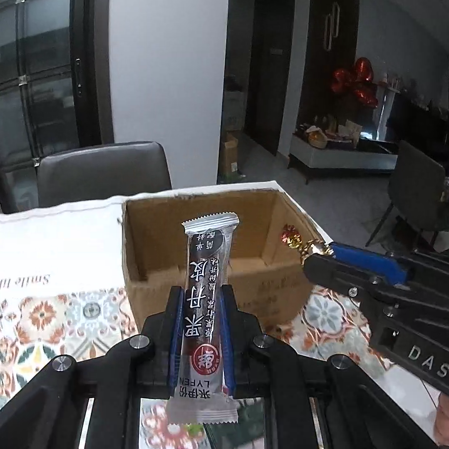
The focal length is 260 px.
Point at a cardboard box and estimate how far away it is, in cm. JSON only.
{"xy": [229, 143], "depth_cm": 148.0}
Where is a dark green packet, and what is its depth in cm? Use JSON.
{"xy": [225, 436], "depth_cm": 21.6}
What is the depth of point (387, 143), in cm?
251.5
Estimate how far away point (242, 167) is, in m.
2.537
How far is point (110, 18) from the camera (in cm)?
84.9
